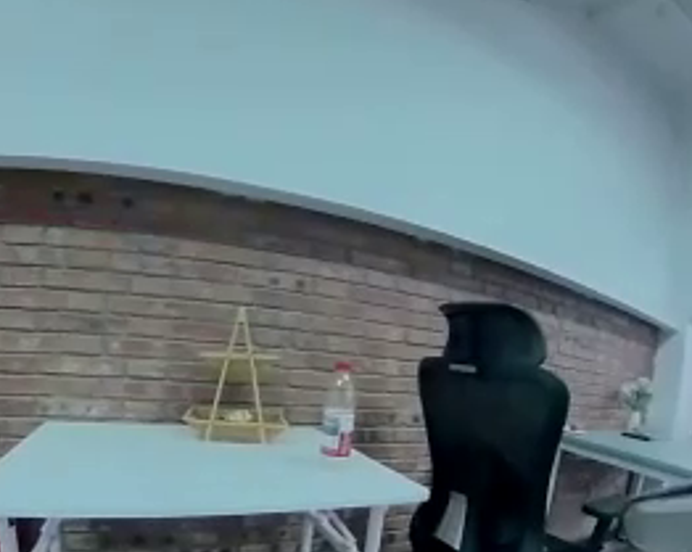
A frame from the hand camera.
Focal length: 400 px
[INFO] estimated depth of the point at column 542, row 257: 5.4 ft
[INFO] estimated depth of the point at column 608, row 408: 6.7 ft
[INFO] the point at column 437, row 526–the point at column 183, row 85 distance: 4.7 ft
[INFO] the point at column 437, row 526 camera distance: 3.3 ft
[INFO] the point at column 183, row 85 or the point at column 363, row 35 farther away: the point at column 363, row 35
